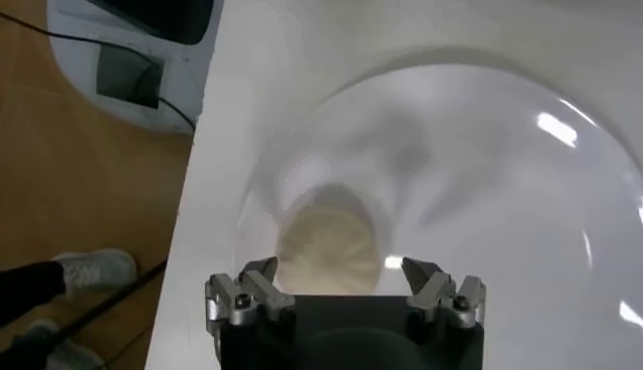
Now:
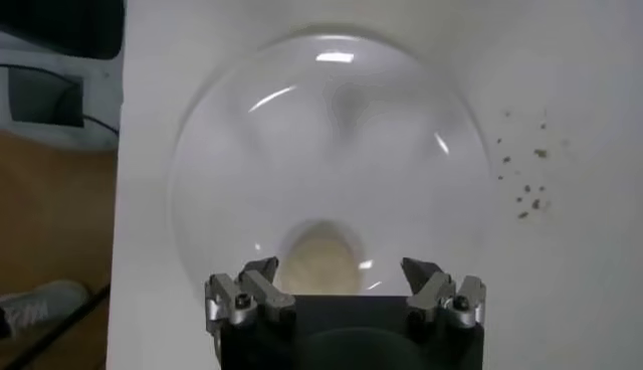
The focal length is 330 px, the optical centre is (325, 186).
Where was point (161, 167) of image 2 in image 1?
[232, 196]
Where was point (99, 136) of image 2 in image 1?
[171, 120]
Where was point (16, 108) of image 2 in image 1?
[101, 82]
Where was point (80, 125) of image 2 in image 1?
[155, 106]
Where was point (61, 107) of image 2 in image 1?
[141, 85]
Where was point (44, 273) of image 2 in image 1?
[102, 240]
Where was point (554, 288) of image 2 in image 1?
out of view
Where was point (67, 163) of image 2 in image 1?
[138, 139]
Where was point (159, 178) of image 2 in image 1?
[227, 209]
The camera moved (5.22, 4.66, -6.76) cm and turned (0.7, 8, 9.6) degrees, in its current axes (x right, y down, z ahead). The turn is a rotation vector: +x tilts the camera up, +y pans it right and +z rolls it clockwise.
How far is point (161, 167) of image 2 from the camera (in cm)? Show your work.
Match in image 1: (232, 196)
Lens distortion: small
Corrected for the turn = (232, 196) rotated by (-0.7, -8, -9.6) degrees = (184, 221)
Shift in y = 221 - 167 = 54 px
Pixels from centre = 221 - 186 = 35 px
Depth = (focal length * move down - pixels from centre * move ahead) / shift = (330 * 4.66 - 35 * (-6.76)) / 54 = (1537.8 - (-236.6)) / 54 = 1774.4 / 54 = 32.9 cm
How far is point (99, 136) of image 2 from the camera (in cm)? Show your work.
Match in image 1: (171, 120)
Lens distortion: small
Corrected for the turn = (171, 120) rotated by (-0.7, -8, -9.6) degrees = (102, 152)
Shift in y = 152 - 136 = 16 px
Pixels from centre = 152 - 186 = -34 px
Depth = (focal length * move down - pixels from centre * move ahead) / shift = (330 * 4.66 - (-34) * (-6.76)) / 16 = (1537.8 - 229.84) / 16 = 1307.96 / 16 = 81.7 cm
